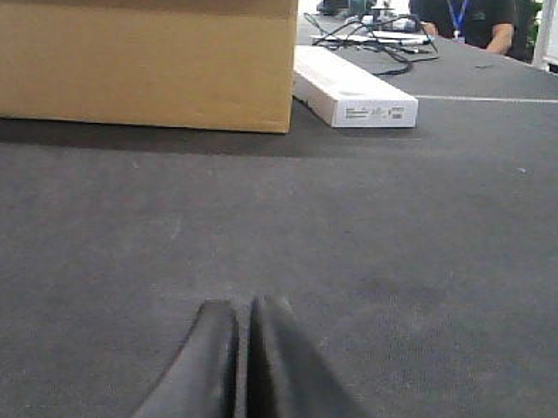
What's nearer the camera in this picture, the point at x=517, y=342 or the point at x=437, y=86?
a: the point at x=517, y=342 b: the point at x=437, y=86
a: the point at x=517, y=342
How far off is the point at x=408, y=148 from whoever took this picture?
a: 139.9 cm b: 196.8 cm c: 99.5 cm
c: 99.5 cm
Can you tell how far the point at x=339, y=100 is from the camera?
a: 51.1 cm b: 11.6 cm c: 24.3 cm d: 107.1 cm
d: 107.1 cm
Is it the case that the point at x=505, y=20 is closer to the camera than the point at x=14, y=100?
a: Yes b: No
b: No
